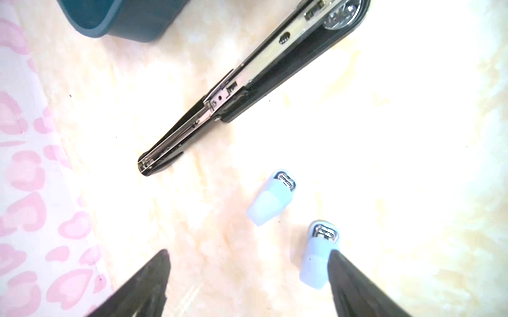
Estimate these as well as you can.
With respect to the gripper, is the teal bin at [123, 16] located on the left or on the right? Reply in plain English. Relative to the end effector, the teal bin at [123, 16] falls on the left.
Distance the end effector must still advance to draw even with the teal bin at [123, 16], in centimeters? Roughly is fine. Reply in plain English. Looking down the gripper's axis, the fingertips are behind the teal bin at [123, 16] by 13cm.
